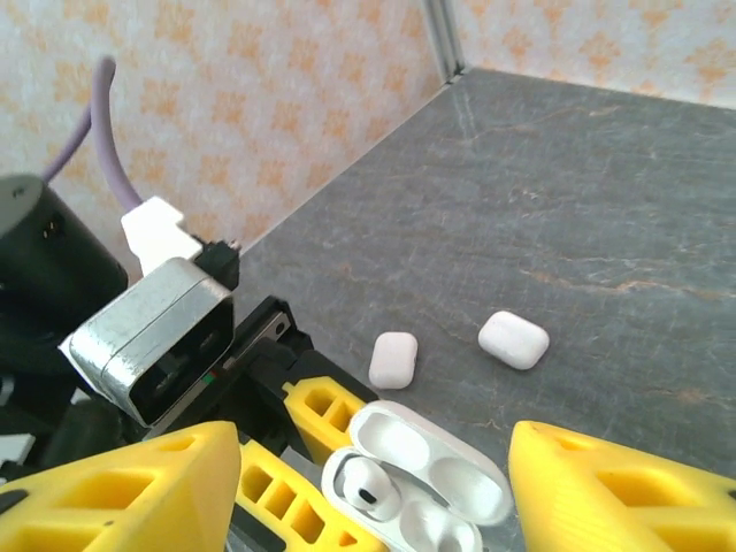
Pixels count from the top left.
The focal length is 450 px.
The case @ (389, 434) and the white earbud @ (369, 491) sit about 20 millimetres from each other.
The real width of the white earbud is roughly 15 millimetres.
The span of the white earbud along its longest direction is 22 millimetres.
